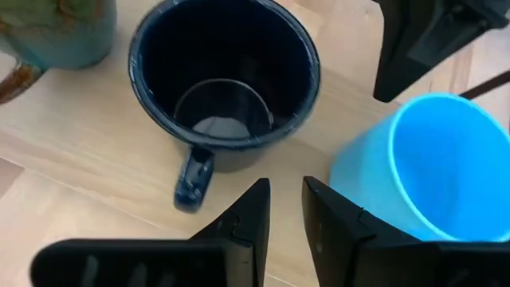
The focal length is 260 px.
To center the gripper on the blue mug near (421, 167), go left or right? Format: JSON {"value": "right"}
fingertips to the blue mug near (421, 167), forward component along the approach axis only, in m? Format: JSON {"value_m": 0.103}
